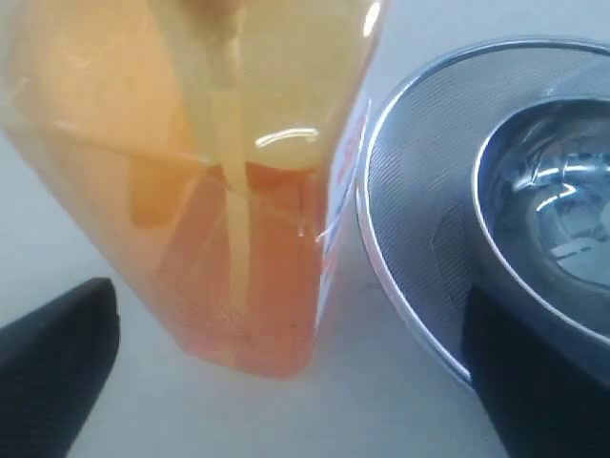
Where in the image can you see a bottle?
[229,190]

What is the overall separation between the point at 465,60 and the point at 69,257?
26.7 centimetres

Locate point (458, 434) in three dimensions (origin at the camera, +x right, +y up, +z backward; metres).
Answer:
(0.078, -0.113, -0.237)

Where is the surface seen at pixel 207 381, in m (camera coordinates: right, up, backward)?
(-0.052, -0.094, -0.258)

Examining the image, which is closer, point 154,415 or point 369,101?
point 154,415

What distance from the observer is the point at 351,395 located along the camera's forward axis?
25.1 centimetres

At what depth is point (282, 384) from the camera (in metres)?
0.256

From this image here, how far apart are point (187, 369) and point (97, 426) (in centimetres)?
5.1

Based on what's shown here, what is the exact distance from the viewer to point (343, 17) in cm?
40.4

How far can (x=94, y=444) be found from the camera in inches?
9.44

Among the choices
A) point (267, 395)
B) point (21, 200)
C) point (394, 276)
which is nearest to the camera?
point (394, 276)

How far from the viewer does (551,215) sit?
243 mm

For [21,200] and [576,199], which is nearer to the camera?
[576,199]

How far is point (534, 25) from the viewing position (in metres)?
0.390

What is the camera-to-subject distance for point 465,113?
260mm

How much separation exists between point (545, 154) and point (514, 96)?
38 millimetres

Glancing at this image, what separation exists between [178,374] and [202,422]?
0.029m

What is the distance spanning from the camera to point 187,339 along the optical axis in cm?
26.5
